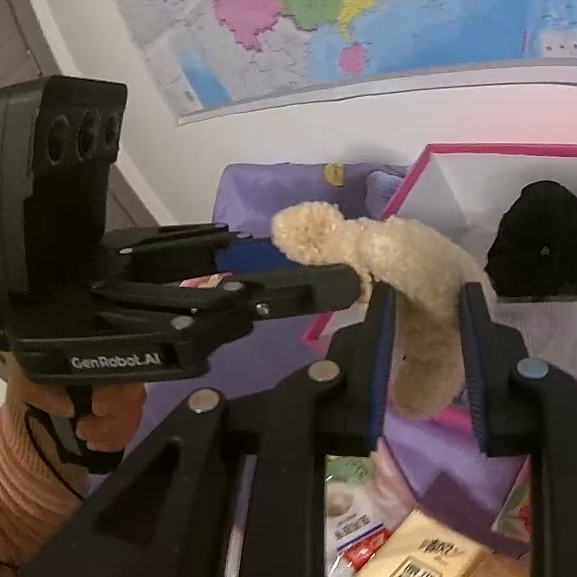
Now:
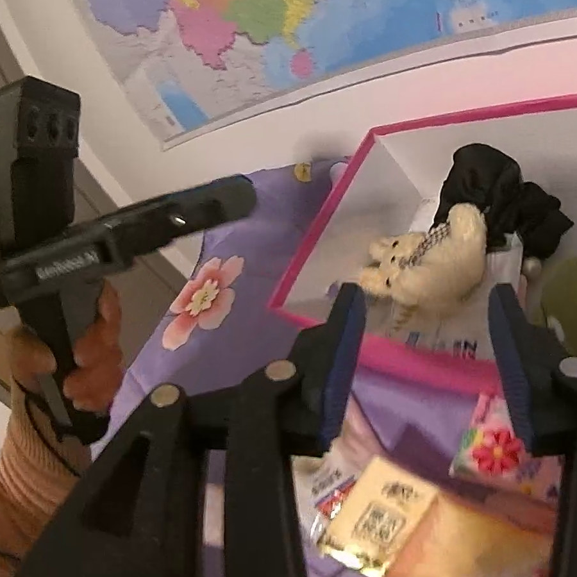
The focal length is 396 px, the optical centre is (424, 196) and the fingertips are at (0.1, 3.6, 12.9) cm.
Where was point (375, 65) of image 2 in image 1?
[439, 74]
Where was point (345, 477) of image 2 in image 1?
[373, 523]
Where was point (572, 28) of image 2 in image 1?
out of view
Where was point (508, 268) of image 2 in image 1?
[574, 322]
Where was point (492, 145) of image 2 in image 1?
[563, 184]
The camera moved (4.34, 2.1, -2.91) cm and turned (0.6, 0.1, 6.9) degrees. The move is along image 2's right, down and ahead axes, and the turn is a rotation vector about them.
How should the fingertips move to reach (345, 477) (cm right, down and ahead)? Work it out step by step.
In image 1: (373, 523)
Lens distortion: too large to triangulate
Depth ≈ 20.1 cm
Right of the camera ≈ -5.1 cm
Down from the camera ≈ 17.9 cm
From the fingertips = (right, down, depth) - fingertips = (-5.1, 17.9, 20.1) - (0.1, 3.6, 12.9) = (-5.2, 14.3, 7.2) cm
Is that point where the fingertips would close? no
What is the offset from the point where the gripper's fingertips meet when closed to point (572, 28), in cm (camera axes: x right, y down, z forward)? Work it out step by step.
In image 1: out of view, so can't triangulate
Depth ≈ 23.9 cm
Right of the camera ≈ 10.1 cm
Down from the camera ≈ -11.5 cm
From the fingertips = (right, down, depth) - fingertips = (10.1, -11.5, 23.9) - (0.1, 3.6, 12.9) = (10.0, -15.1, 11.0) cm
Is that point where the fingertips would close? no
